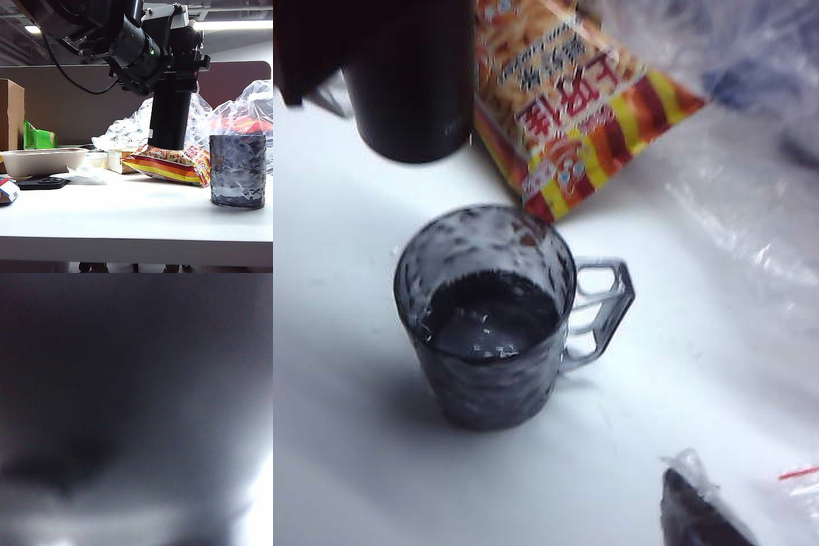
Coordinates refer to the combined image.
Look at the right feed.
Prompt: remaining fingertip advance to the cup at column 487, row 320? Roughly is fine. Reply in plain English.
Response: For the fingertips to be even with the cup at column 487, row 320, the arm must advance 7 in.

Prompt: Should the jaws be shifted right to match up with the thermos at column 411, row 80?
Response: nope

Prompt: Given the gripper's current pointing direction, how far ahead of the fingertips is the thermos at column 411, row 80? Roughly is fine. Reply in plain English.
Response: The remaining forward travel before the fingers are even with the thermos at column 411, row 80 is 7 in.

